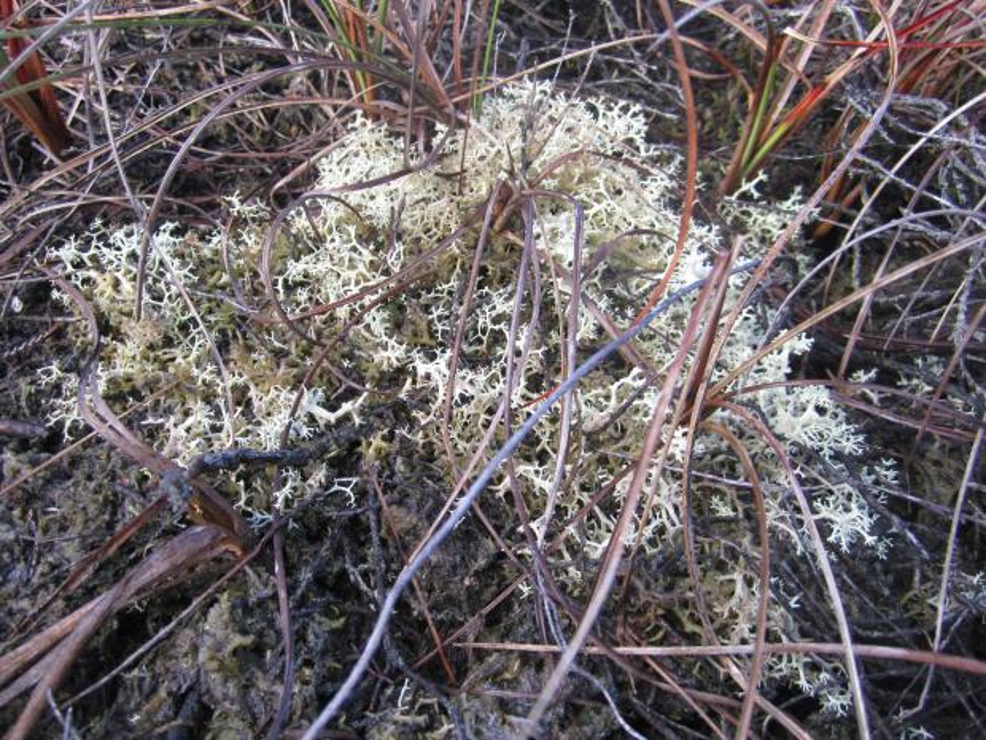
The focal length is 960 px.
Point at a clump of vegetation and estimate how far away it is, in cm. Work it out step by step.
Pixel: (492, 339)
Opposite edges: (65, 244), (892, 473)
Apparent span = √((892 − 65)² + (473 − 244)²) = 858 px
Real span ≈ 23.0 cm
Depth = focal length × real span ÷ apparent span = 960 × 23.0 ÷ 858 = 25.7 cm
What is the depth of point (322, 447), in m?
0.24
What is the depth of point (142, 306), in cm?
25.4
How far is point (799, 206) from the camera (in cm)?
29.6
